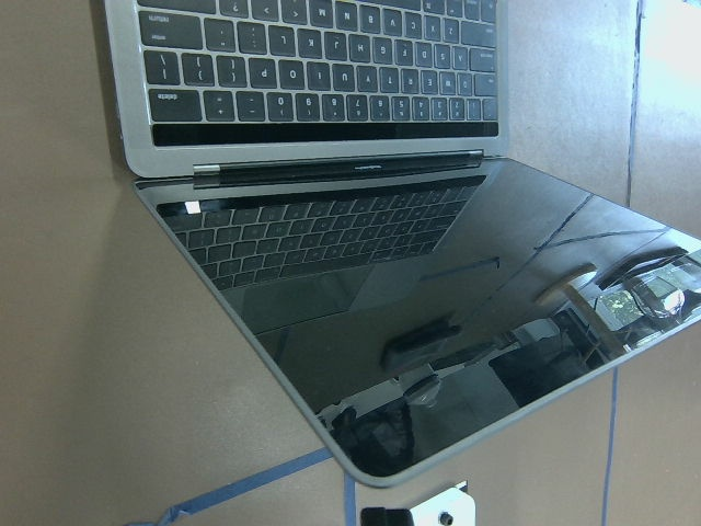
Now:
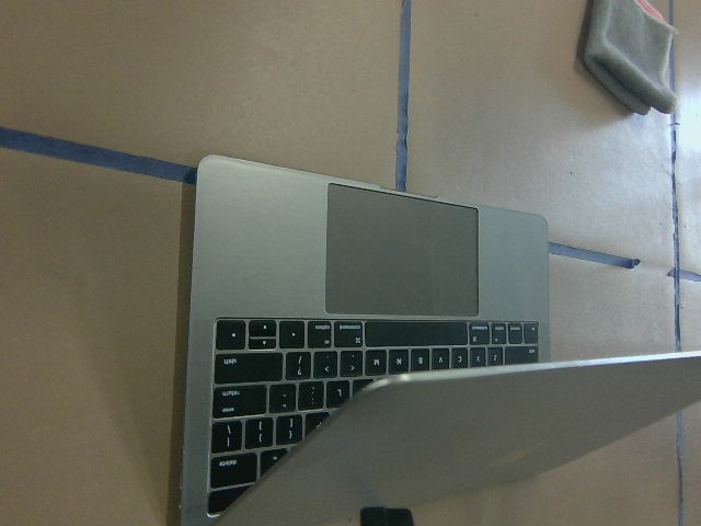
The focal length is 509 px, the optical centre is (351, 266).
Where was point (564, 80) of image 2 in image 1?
out of view
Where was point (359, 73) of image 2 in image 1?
out of view
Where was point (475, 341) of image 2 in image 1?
[429, 8]
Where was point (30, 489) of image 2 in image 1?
out of view
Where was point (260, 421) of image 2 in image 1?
[197, 56]
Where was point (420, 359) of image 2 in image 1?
[369, 18]
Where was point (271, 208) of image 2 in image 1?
out of view
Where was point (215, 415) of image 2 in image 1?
[144, 42]
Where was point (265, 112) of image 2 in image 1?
out of view
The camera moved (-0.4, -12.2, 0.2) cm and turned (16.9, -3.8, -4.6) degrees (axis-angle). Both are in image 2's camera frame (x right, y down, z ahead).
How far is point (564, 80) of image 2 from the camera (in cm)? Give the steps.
Same point in image 1: out of view, so can't triangulate
Estimated depth ≈ 49.1 cm
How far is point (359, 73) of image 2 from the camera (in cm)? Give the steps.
Same point in image 1: out of view, so can't triangulate
Estimated depth ≈ 36.1 cm
